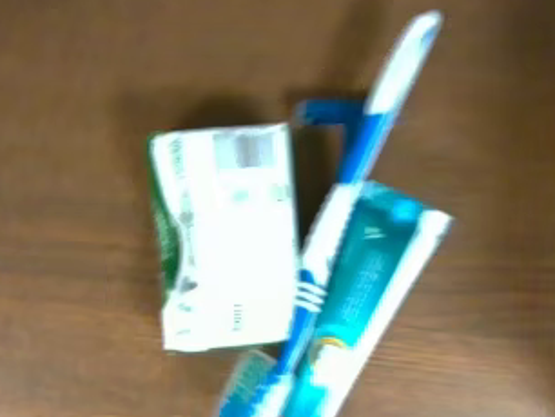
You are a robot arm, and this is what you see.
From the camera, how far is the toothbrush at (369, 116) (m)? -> I'd estimate 0.237 metres.
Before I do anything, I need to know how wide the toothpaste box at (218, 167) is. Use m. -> My estimate is 0.056 metres.
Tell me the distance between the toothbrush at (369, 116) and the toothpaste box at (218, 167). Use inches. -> That's roughly 2.5 inches.
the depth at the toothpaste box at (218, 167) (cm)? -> The camera is 22.5 centimetres from the toothpaste box at (218, 167).
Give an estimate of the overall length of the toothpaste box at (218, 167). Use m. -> About 0.083 metres, I think.
